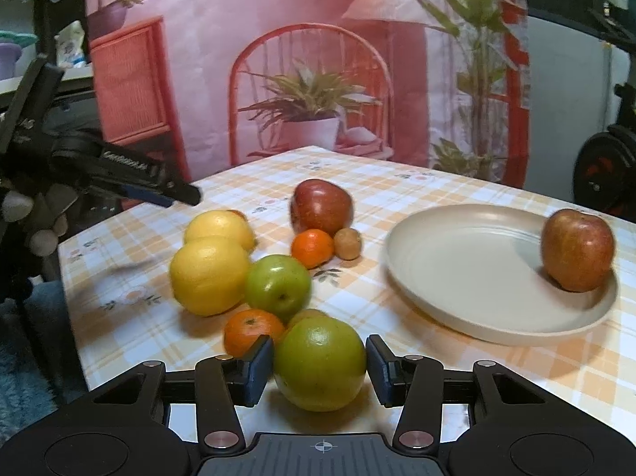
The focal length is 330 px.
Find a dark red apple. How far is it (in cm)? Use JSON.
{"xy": [577, 242], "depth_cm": 17.8}
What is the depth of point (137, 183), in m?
0.213
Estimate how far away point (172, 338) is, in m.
0.218
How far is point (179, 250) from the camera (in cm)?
21.7
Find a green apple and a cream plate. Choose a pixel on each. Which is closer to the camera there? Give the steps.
Green apple: at (279, 284), depth ≈ 20.1 cm
Cream plate: at (466, 262), depth ≈ 25.6 cm
Compare the depths: 20.1 < 25.6
Closer to the camera: green apple
